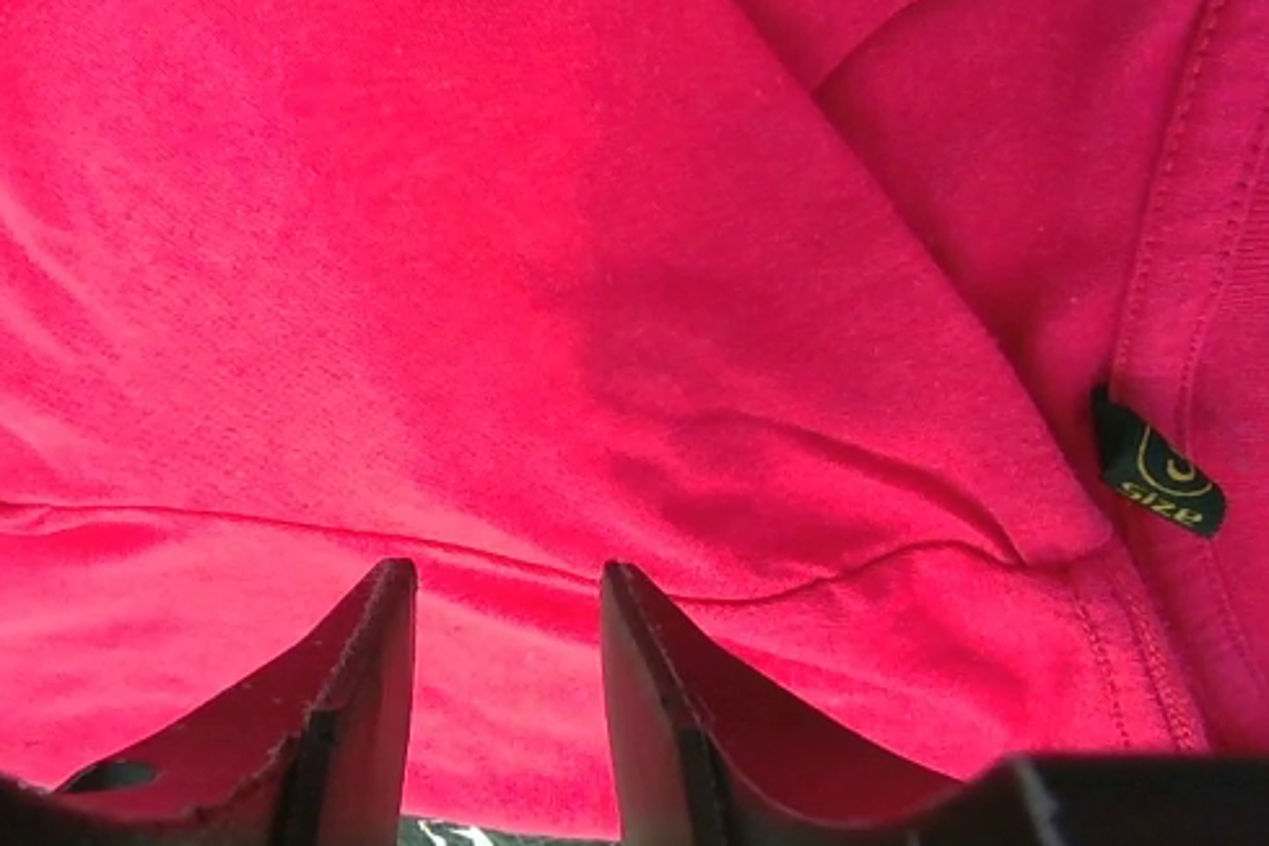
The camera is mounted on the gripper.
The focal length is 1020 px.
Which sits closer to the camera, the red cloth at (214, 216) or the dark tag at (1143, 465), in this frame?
the dark tag
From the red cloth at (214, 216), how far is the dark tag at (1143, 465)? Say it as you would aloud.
five inches
